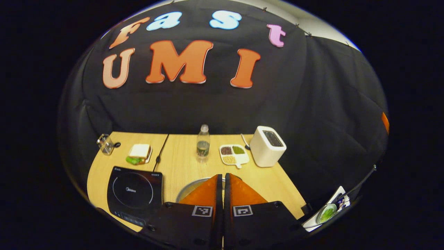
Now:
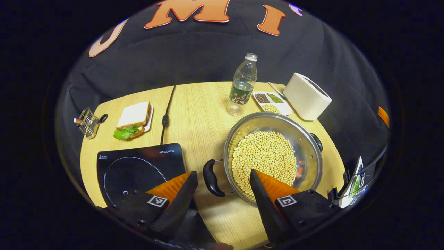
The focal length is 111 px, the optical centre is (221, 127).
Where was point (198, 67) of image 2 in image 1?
[186, 122]
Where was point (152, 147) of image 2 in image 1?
[147, 171]
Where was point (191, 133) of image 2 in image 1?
[171, 169]
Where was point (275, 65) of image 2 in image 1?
[247, 119]
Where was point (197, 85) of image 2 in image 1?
[183, 137]
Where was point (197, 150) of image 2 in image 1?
[172, 178]
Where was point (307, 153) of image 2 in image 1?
hidden
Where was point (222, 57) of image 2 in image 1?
[203, 116]
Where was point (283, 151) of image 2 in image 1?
hidden
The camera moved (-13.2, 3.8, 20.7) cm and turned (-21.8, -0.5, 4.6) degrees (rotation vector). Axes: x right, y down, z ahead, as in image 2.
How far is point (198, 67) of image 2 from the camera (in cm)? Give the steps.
Match in image 1: (186, 122)
Lens distortion: too large to triangulate
Depth by eye ~ 44.4 cm
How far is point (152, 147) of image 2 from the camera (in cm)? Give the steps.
Match in image 1: (147, 171)
Lens distortion: too large to triangulate
Depth by eye ~ 18.7 cm
